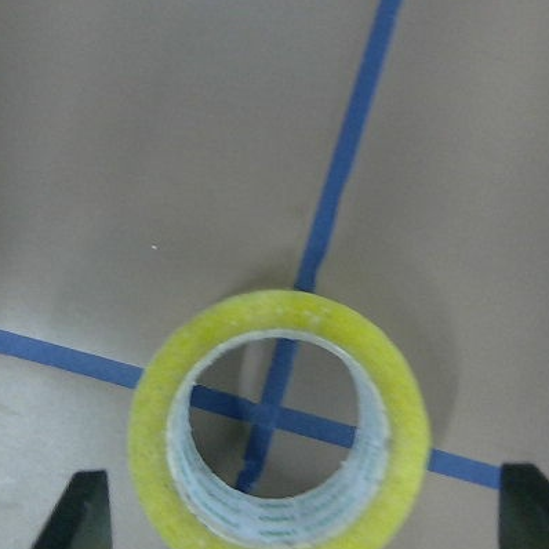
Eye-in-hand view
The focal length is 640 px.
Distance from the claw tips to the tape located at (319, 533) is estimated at 96 mm.
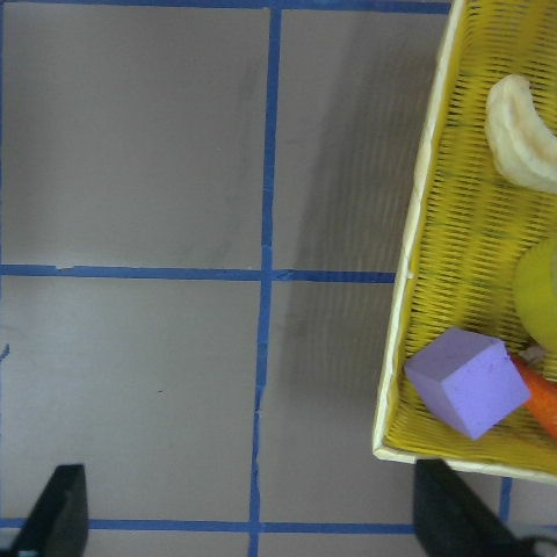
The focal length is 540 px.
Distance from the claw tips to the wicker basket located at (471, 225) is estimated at 405 mm.
